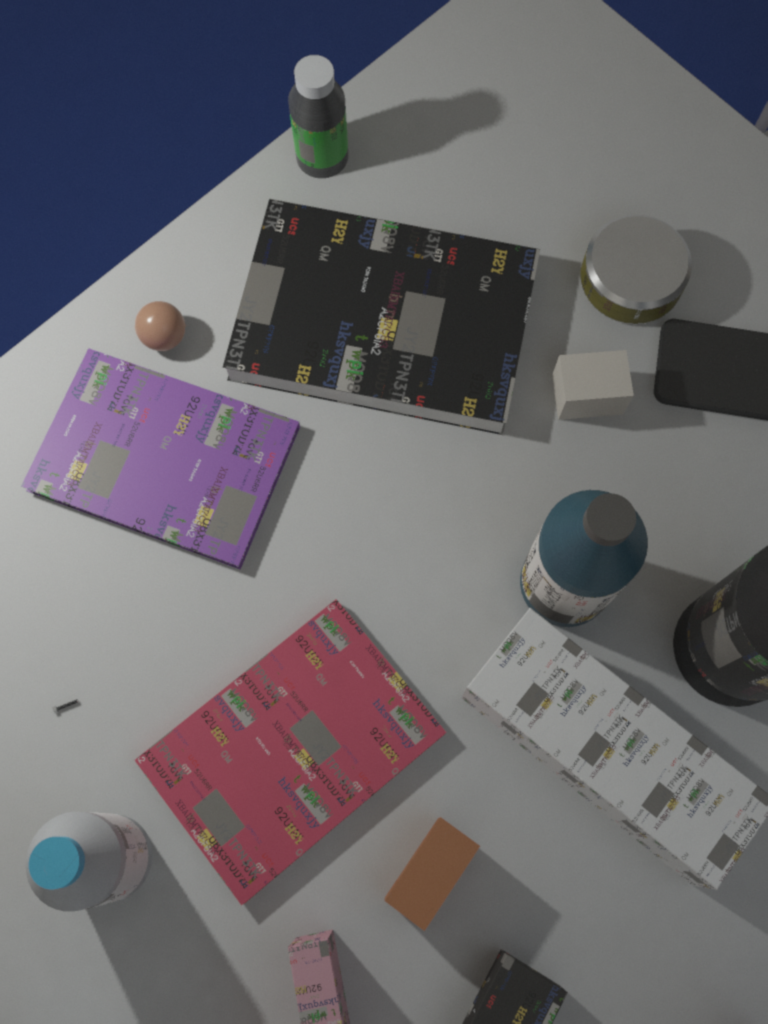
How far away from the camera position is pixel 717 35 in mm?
1823

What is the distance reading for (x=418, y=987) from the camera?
75.0 centimetres

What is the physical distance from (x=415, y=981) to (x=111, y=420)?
0.473 meters

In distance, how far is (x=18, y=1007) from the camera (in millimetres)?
747

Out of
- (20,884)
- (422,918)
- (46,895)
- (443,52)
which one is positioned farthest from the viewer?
(443,52)

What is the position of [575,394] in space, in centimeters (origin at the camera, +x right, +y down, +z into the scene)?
(14.7, -9.0, 83.2)

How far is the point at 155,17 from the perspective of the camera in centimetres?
183.8

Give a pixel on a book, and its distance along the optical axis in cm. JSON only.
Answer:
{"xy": [162, 457], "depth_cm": 84.6}

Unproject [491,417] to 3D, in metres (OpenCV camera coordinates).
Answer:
(0.083, -0.073, 0.840)

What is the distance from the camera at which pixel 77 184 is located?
1747mm

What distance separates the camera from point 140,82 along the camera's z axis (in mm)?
1801

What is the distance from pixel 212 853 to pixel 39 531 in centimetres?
28.0

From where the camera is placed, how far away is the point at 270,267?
87.8 cm

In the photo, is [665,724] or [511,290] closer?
[665,724]

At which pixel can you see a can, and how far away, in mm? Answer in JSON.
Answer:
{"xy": [635, 269], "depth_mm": 867}

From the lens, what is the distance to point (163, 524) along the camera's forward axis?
0.831m

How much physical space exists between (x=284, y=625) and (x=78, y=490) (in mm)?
191

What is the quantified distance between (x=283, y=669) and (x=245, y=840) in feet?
0.403

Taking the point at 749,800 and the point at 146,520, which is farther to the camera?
the point at 146,520
